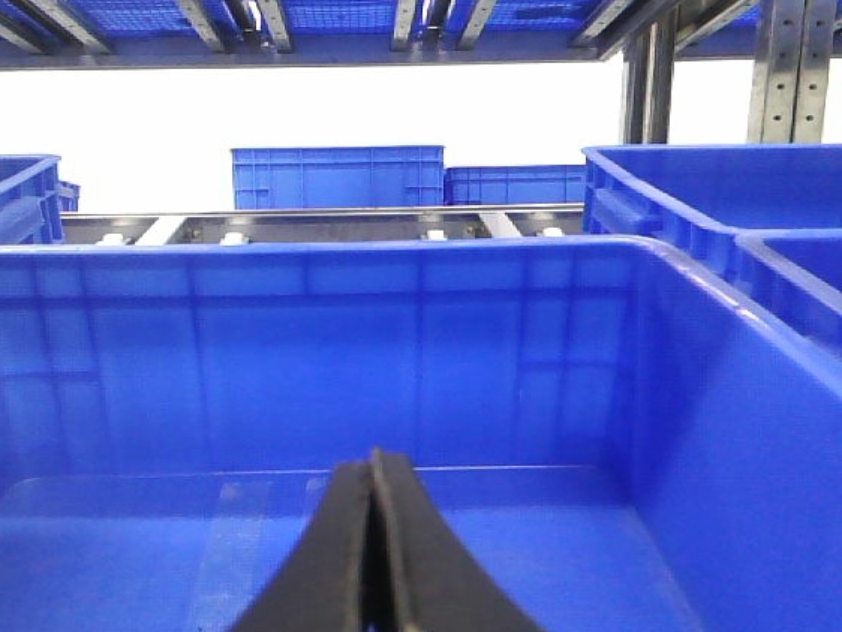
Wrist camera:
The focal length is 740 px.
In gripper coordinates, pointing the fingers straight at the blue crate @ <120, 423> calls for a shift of 6.3 in left and 6.6 in down.
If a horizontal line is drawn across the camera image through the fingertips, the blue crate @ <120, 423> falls above it.
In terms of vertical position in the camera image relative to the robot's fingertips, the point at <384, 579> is further down.
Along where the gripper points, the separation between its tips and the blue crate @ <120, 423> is 12.9 in.
